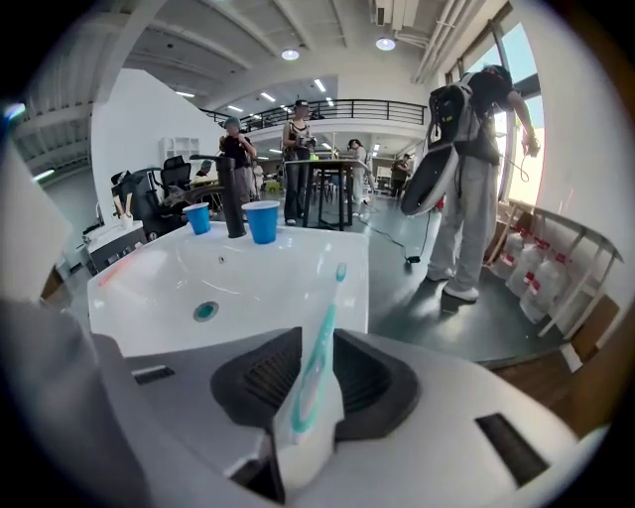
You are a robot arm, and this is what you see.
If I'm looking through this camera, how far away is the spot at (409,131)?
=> about 3.68 meters
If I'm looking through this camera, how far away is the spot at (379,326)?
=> about 0.65 meters
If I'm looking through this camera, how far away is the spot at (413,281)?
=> about 0.94 meters
